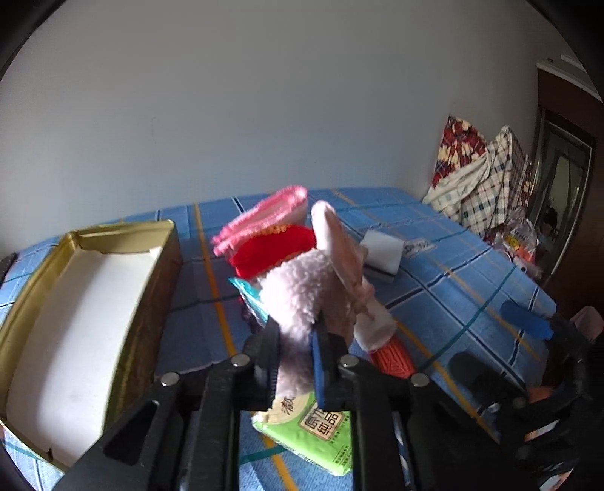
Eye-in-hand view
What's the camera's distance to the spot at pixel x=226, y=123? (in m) approx. 0.366 metres
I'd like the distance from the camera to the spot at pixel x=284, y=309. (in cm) approx. 10.3 centimetres
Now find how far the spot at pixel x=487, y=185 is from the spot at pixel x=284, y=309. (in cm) approx. 93.7 centimetres
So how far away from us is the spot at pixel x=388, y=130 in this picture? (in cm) approx. 52.4 centimetres
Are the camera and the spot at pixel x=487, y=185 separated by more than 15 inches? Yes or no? yes
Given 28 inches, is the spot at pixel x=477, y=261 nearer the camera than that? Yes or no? yes
